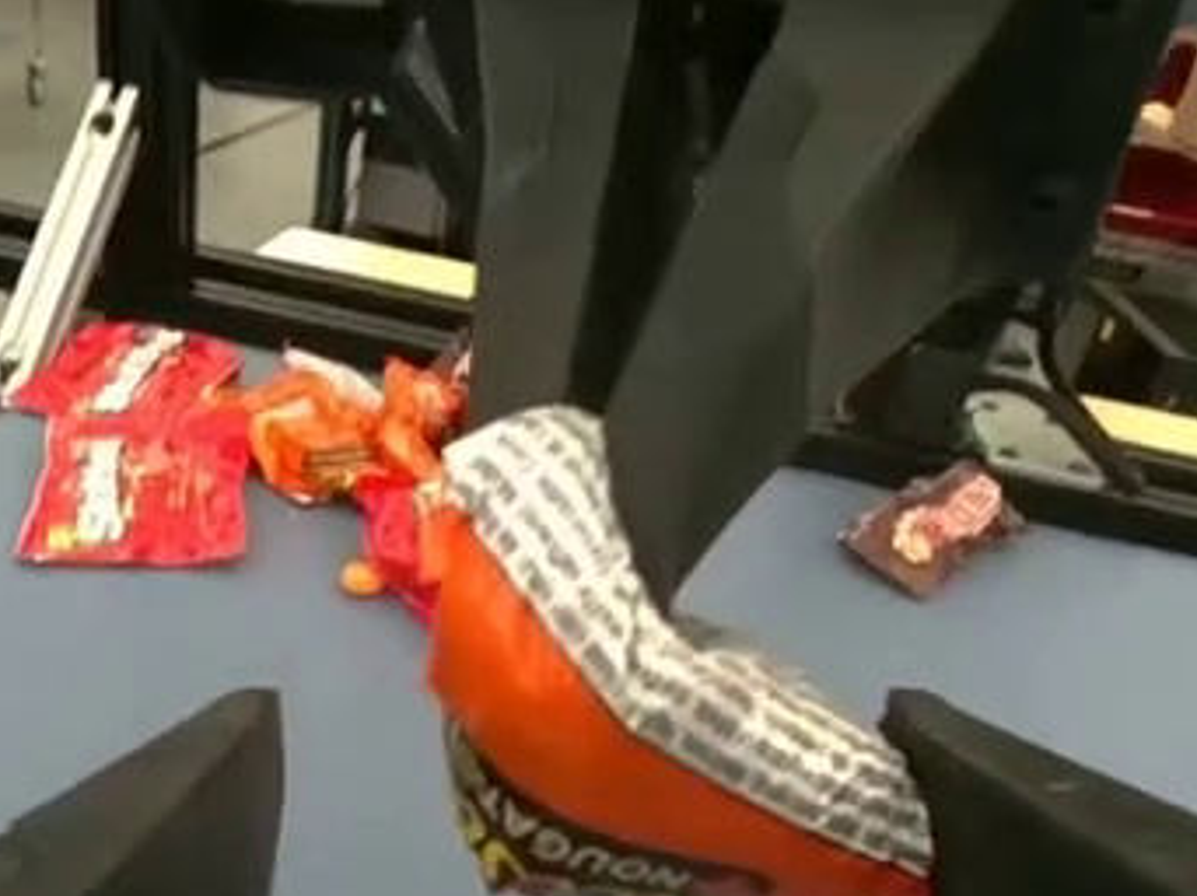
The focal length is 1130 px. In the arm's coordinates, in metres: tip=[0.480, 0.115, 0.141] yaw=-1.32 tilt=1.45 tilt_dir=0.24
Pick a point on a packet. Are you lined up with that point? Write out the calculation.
Packet: pixel (645, 743)
Spot straight below the gripper: (586, 735)
Gap right in the picture ≈ 0.000 m
Gap up in the picture ≈ -0.022 m
Picture right, in the arm's axes = (cos(yaw), sin(yaw)) = (cos(-1.32), sin(-1.32)) = (0.248, -0.969)
Picture up, in the arm's axes = (-sin(yaw), cos(yaw)) = (0.969, 0.248)
Move = gap right × picture right + gap up × picture up = 0.000 × (0.248, -0.969) + (-0.022) × (0.969, 0.248) = (-0.021, -0.005) m
Goal = tip + move = (0.480, 0.115) + (-0.021, -0.005) = (0.459, 0.110) m
Distance to move = √((-0.021)² + (-0.005)²) = 0.022 m
Lined up (within 0.02 m)? 0.022 ≥ 0.02, so no
